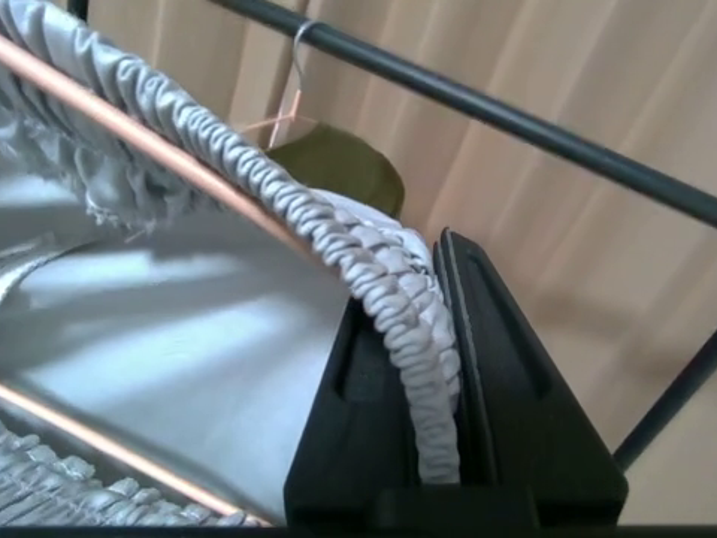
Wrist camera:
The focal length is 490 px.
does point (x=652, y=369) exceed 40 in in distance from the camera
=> No.
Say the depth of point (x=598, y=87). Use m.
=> Maybe 0.517 m.
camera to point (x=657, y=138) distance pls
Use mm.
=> Estimated at 525 mm.
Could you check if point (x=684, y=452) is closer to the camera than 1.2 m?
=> Yes.
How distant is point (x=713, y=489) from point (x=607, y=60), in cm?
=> Approximately 67.3 cm.
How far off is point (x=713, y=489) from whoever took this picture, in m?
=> About 0.724 m from the camera.
